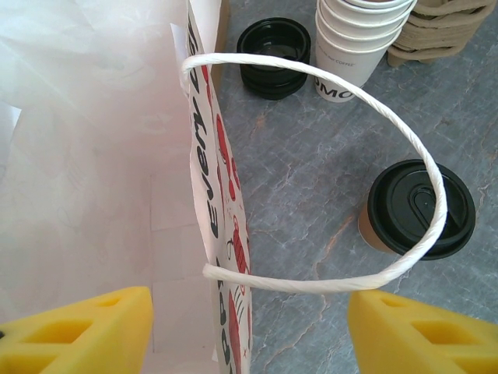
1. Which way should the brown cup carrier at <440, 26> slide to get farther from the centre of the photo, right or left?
right
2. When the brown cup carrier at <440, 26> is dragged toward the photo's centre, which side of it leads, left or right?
left
